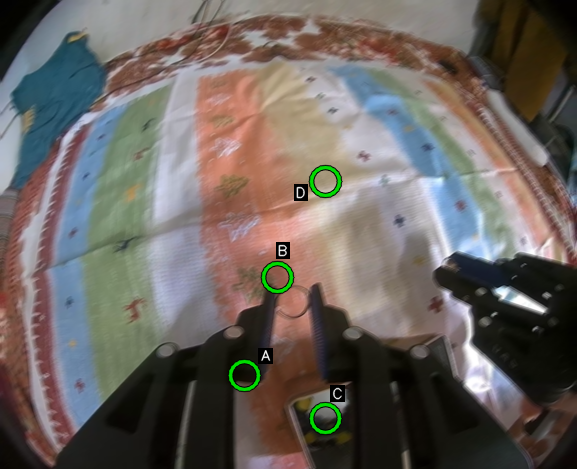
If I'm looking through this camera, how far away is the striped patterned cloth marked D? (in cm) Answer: 26.4 centimeters.
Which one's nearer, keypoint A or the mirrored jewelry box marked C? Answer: Keypoint A.
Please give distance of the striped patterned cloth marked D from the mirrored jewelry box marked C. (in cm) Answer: 26.6 centimeters.
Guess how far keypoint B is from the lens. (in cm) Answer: 22.3 centimeters.
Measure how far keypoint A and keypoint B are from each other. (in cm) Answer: 16.2 centimeters.
